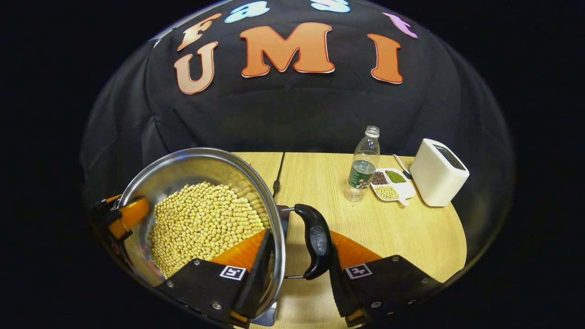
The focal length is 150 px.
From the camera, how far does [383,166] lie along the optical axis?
1.657ft

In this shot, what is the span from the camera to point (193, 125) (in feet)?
1.854

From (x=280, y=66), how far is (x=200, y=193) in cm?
52.7

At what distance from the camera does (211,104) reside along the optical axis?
50.5cm

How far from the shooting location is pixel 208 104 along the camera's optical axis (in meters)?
0.502

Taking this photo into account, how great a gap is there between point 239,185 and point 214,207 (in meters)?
0.058

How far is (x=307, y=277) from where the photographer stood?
0.292 ft

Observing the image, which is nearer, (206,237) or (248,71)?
(206,237)

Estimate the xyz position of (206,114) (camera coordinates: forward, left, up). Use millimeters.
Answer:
(535, 390, 271)

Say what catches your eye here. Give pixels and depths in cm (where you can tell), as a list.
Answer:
- wooden table (411,228)
- white box (439,173)
- black cable (276,182)
- water bottle (363,166)
- pot (191,164): 19.5 cm

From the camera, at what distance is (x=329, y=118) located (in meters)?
0.568

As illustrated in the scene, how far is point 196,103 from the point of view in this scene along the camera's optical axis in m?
0.484

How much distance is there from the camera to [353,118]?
1.833 feet

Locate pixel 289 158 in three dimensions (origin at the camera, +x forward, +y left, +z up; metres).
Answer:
(0.583, 0.013, 0.043)

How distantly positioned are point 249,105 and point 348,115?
0.413 meters

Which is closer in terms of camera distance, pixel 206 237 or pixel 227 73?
pixel 206 237

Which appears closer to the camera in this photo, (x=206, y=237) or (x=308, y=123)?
(x=206, y=237)

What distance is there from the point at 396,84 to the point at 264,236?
28.64 inches
